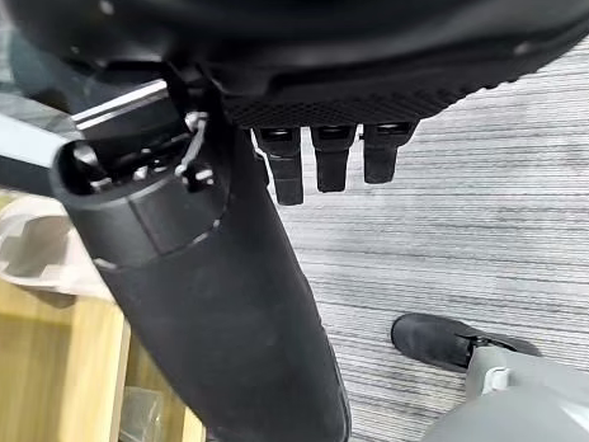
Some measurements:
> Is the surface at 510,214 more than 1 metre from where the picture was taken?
no
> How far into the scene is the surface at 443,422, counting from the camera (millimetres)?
about 165 millimetres
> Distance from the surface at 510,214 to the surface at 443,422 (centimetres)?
about 46 centimetres
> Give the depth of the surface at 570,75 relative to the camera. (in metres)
about 0.54 metres
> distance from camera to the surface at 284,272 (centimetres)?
about 8 centimetres
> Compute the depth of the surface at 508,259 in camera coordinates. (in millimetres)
about 537 millimetres
